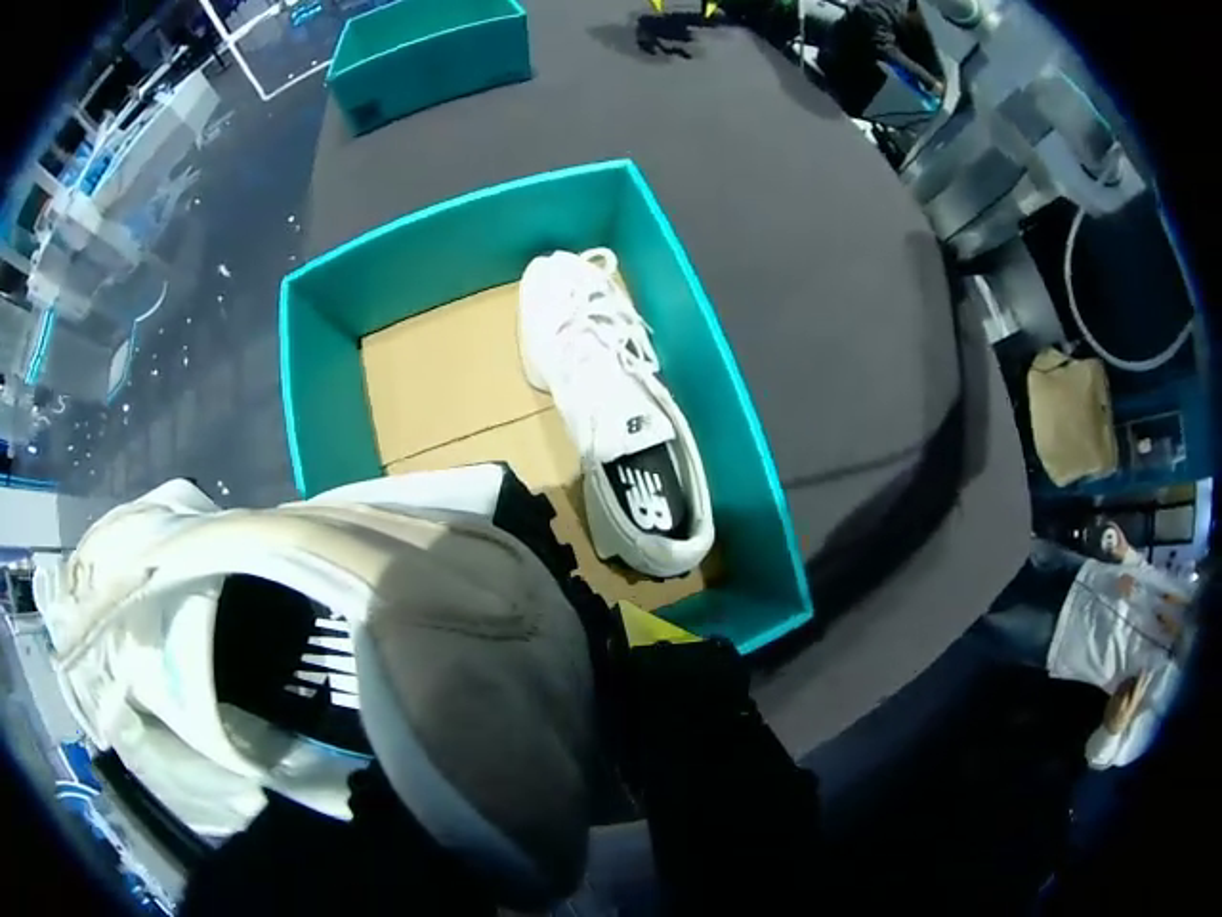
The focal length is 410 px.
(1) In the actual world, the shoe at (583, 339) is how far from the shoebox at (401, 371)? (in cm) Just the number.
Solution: 20.0
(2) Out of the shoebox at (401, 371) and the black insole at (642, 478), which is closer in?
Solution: black insole
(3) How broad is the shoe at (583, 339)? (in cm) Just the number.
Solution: 7.3
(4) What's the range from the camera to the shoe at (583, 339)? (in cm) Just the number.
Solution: 28.9
